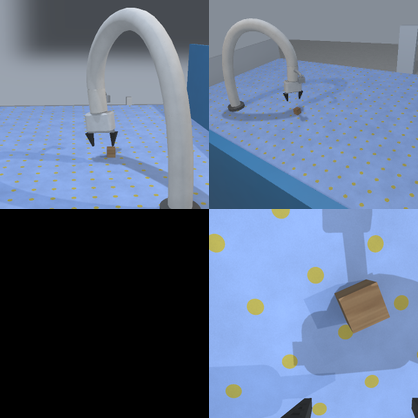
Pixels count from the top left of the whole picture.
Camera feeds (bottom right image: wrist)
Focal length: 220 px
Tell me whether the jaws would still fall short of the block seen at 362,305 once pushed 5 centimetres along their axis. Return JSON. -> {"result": false}
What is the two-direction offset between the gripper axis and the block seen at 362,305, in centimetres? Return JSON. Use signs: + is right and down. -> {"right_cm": 0.1, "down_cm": -5.7}
